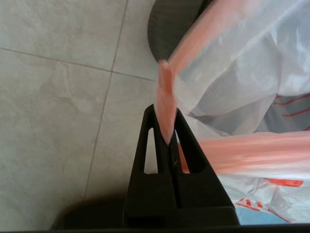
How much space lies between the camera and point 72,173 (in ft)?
1.785

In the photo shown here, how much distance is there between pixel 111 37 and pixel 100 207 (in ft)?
1.459

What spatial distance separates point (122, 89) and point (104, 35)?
0.119 m

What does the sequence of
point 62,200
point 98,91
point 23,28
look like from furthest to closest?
point 62,200
point 98,91
point 23,28

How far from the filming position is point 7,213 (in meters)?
0.544

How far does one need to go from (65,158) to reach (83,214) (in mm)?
163

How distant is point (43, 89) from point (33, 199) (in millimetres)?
318

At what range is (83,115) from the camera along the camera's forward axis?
0.477 metres

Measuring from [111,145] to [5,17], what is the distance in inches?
13.44

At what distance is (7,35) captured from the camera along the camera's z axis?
0.366 metres

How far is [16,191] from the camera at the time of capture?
52.0 centimetres

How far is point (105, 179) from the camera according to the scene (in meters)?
0.584

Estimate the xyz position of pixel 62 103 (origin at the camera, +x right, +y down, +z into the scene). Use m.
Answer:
(-0.203, -0.029, 0.451)

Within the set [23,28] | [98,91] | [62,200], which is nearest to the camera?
[23,28]

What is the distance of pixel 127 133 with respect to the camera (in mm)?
533

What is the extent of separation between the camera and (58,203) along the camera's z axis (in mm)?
577

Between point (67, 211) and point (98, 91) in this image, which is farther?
point (67, 211)

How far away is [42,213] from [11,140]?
0.255 metres

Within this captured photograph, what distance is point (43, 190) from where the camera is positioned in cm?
54.2

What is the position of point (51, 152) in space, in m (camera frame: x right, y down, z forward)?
(-0.254, 0.088, 0.499)

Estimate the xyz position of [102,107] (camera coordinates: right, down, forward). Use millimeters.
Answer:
(-122, -21, 482)

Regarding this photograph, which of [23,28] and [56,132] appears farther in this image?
[56,132]
